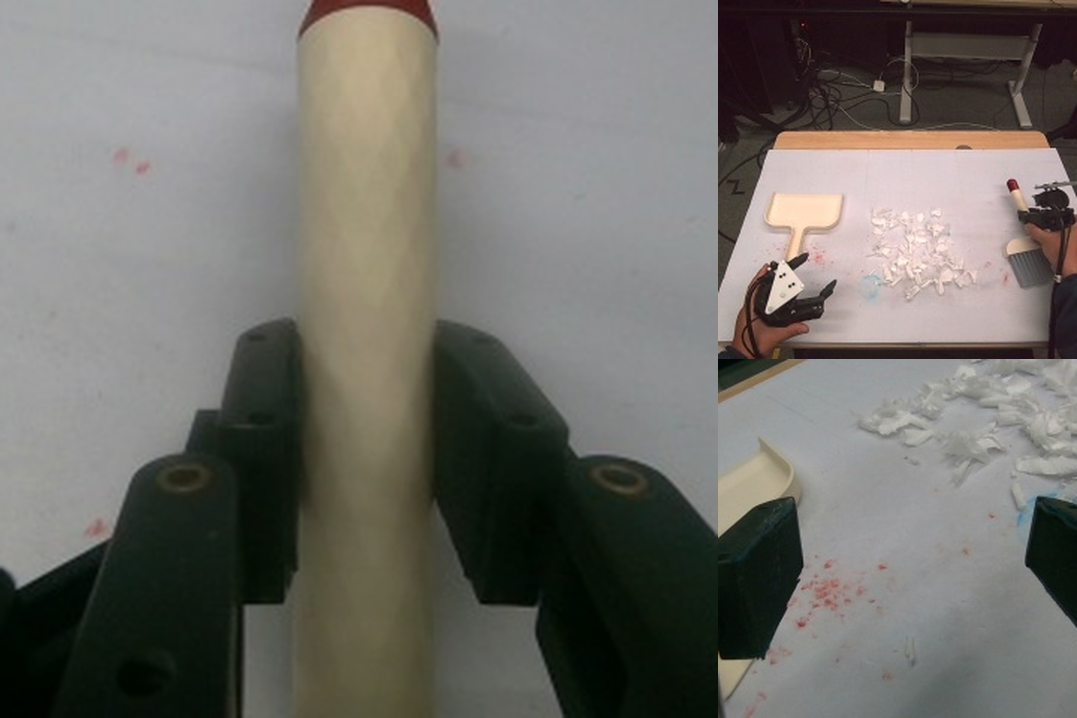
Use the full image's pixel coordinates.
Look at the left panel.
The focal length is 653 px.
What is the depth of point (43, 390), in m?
0.130
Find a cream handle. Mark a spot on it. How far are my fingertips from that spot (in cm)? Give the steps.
Where the fingertips would meet: at (361, 397), depth ≈ 11.2 cm
Cream handle: at (366, 226), depth ≈ 9.1 cm
Forward = object depth − fingertip depth = 9.1 − 11.2 = -2.1 cm
Right of the fingertips ≈ -0.1 cm
Down from the fingertips ≈ -2.5 cm
Total distance = √(forward² + right² + down²) = √((-2.1)² + (-0.1)² + (-2.5)²) = 3.3 cm
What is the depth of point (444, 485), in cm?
9.0
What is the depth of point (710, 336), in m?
0.130
